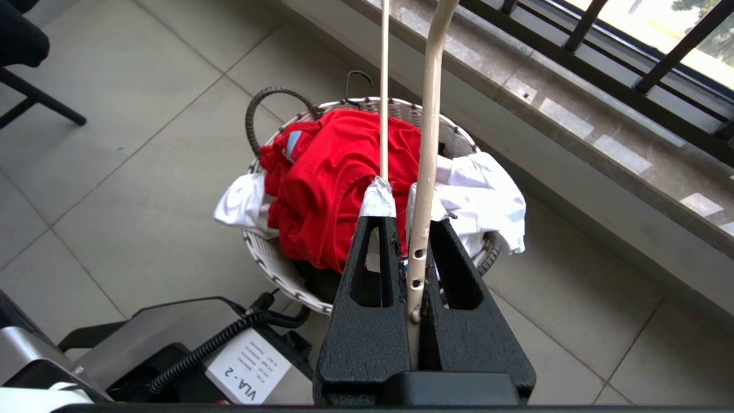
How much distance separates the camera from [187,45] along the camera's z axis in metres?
1.08

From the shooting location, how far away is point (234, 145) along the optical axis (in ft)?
3.17

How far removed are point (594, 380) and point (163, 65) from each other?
132.2cm

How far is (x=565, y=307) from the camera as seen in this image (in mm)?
783

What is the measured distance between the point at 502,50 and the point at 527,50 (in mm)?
43

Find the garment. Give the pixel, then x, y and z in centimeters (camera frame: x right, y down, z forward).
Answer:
(333,183), at (-4.5, -2.7, 46.3)

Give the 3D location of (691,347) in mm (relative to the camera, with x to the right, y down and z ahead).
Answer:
(639, 282, 737)

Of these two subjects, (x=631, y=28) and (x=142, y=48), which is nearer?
(x=631, y=28)

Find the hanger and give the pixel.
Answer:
(427, 143)

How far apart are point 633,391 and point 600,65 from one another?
0.62 metres

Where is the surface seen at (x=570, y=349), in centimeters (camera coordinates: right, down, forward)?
(40.8, 29.2, 75.7)

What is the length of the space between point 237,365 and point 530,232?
65.5 cm

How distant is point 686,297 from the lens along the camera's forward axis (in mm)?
737

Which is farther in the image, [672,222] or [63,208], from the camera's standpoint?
[63,208]

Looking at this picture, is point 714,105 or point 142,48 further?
point 142,48

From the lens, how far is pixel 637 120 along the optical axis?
61.0 cm

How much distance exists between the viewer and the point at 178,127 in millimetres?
998

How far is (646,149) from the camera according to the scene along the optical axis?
59.5cm

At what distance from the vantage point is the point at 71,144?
1006 mm
